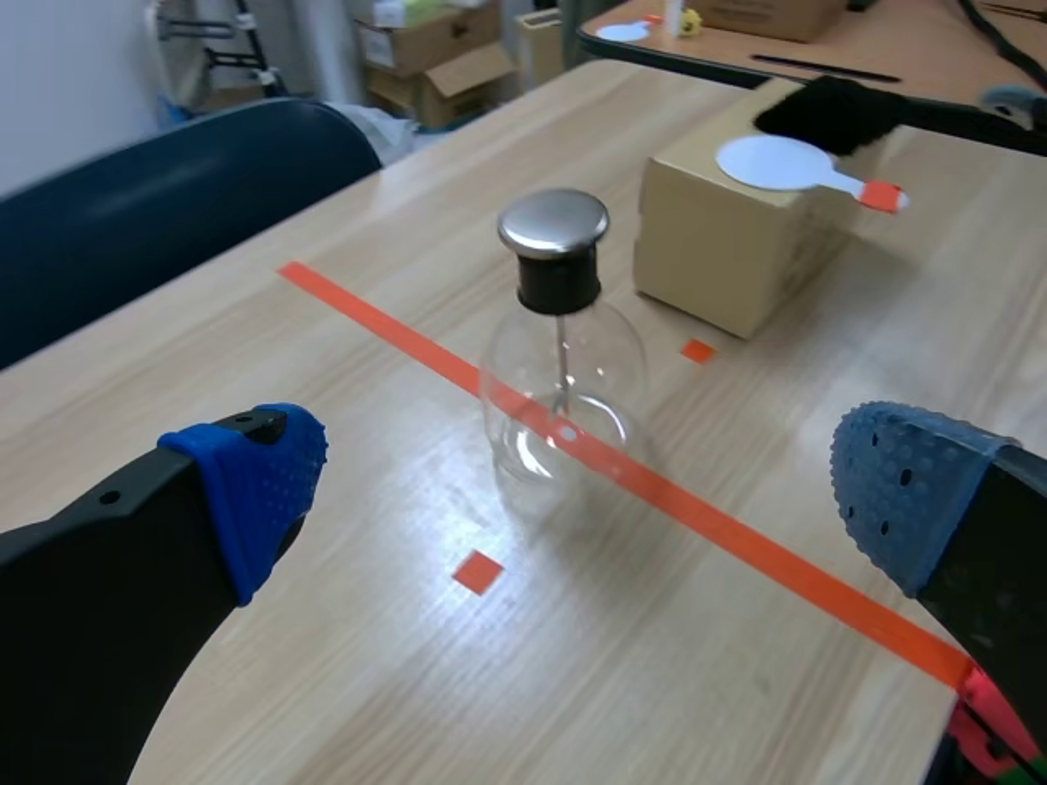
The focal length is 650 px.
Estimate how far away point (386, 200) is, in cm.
60.1
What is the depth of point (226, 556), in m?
0.090
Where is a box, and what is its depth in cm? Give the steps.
Pixel: (725, 246)
Edges: (684, 138), (790, 293)
Apparent size = √((790 - 684)² + (293 - 138)²) = 188 px
Real size ≈ 13.0 cm
Depth = focal length · real size / apparent size = 650 · 13.0 / 188 = 44.9 cm
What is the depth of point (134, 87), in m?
1.633
